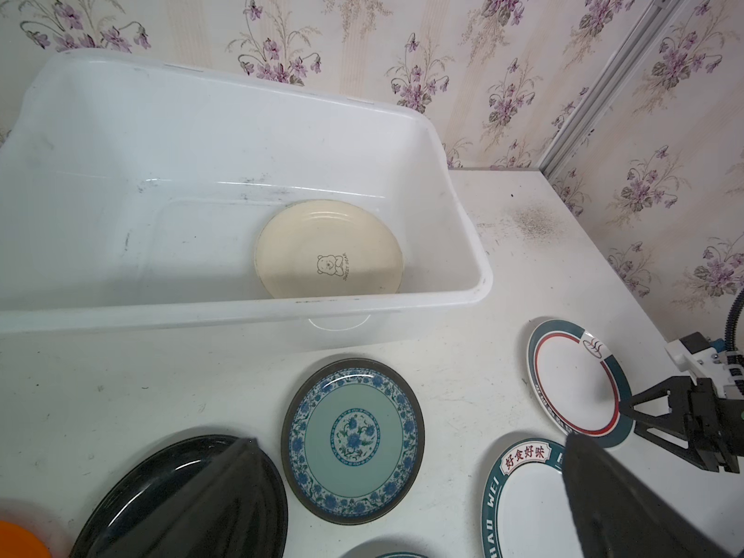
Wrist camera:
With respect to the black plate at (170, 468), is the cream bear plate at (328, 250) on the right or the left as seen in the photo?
right

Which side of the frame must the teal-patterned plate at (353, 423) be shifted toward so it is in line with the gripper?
right

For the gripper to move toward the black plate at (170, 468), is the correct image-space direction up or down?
down

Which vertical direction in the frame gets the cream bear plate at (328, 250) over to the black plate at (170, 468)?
down

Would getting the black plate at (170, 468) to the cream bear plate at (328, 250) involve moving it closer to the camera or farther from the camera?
farther

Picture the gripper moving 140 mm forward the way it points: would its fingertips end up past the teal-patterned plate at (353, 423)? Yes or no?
no

